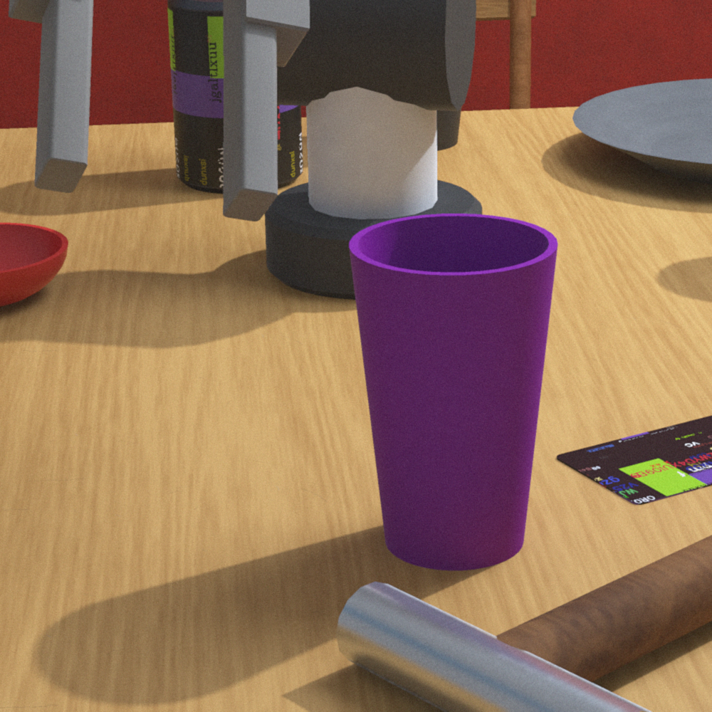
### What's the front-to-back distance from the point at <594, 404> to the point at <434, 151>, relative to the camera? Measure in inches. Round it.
6in

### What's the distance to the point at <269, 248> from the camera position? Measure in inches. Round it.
40in

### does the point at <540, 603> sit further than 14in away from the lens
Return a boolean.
true

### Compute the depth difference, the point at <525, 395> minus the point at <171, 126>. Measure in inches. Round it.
-25in

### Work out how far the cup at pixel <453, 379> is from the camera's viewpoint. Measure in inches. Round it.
27in

